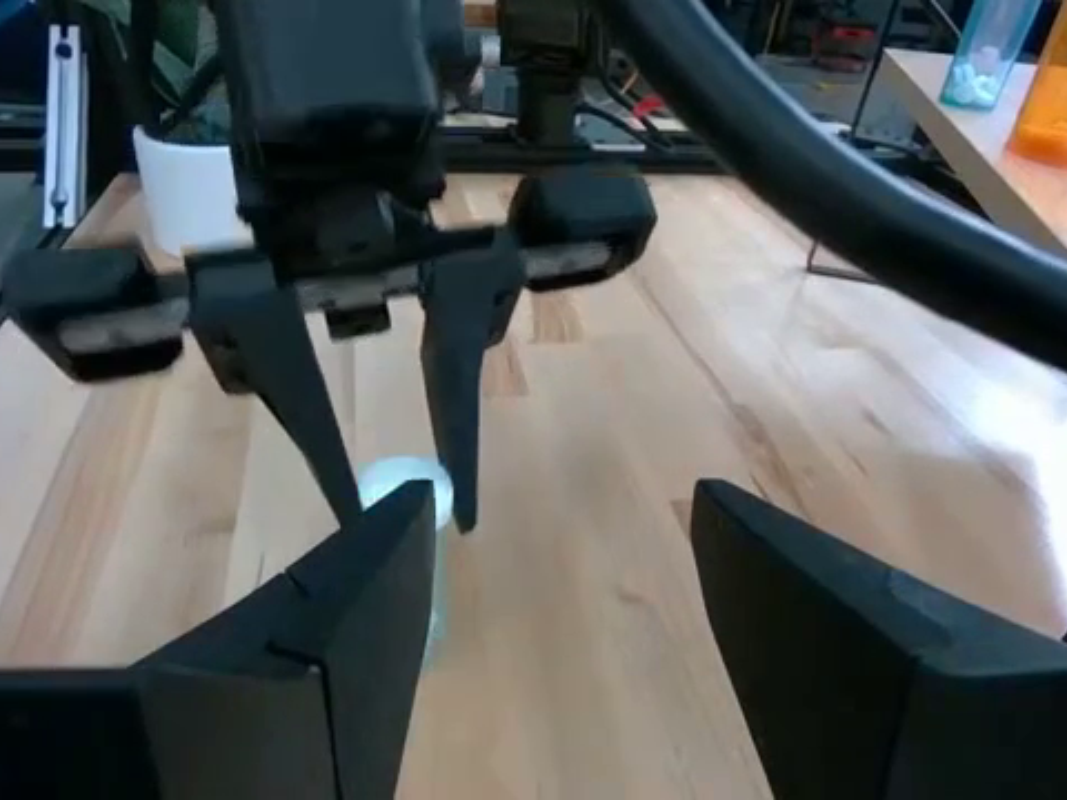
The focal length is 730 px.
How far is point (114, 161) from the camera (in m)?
0.570
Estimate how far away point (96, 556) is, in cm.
27.3
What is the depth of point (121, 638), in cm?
24.7
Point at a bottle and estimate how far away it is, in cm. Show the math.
Location: (965, 81)
Opposite edges: (962, 40), (1013, 61)
Size in the image = sqrt((1013 - 962)^2 + (61 - 40)^2) = 55 px
Actual size ≈ 2.3 cm
Depth = focal length * actual size / size in the image = 730 * 2.3 / 55 = 30.5 cm
